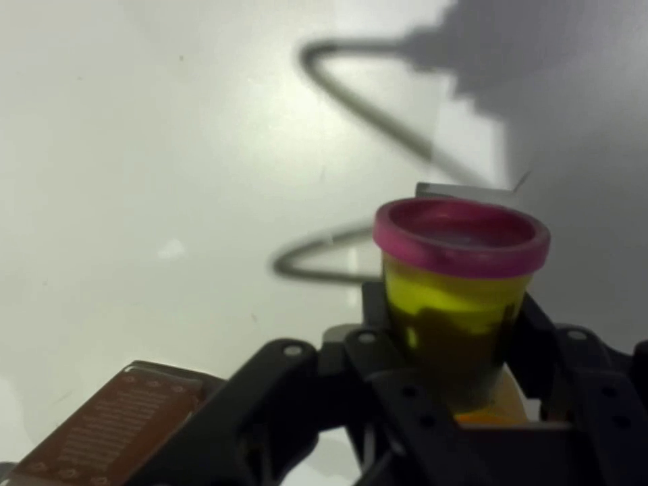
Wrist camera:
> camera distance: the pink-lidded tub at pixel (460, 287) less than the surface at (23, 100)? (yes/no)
Yes.
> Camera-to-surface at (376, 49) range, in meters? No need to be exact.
About 0.17 m.
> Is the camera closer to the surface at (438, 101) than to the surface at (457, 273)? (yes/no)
No.
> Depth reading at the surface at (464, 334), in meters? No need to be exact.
About 0.13 m.
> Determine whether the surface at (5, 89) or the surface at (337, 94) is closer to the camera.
The surface at (337, 94).
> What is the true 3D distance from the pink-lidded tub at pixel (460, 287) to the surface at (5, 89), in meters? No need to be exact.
About 0.20 m.
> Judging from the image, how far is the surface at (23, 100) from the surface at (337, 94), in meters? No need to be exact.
About 0.13 m.
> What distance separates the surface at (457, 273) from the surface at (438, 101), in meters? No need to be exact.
About 0.08 m.
